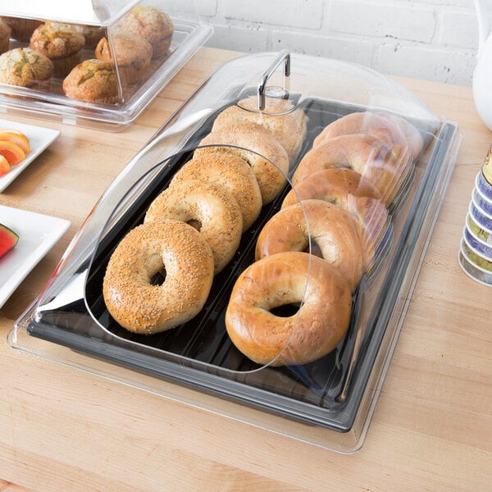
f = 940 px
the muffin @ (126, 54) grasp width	8 cm.
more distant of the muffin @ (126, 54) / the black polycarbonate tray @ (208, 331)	The muffin.
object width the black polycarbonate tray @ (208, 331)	30 cm.
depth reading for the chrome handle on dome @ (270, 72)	106 cm.
